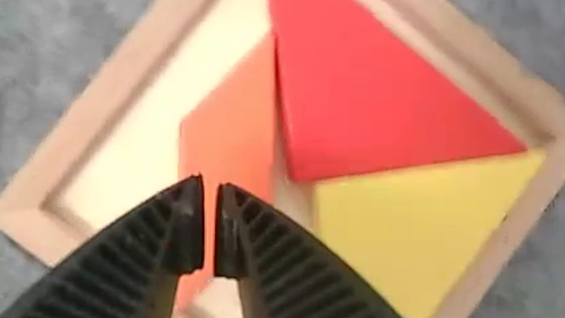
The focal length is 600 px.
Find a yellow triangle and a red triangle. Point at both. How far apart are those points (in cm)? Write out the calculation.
Yellow triangle: pixel (412, 226), depth ≈ 16.8 cm
Red triangle: pixel (367, 107), depth ≈ 16.6 cm
Difference across the image ≈ 3.5 cm
Depth difference = 16.8 - 16.6 = 0.2 cm
Total distance = sqrt(difference across the image^2 + depth difference^2) = sqrt(3.5^2 + 0.2^2) = 3.5 cm
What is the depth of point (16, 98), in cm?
16.4
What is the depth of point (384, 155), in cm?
16.6
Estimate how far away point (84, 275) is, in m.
0.093
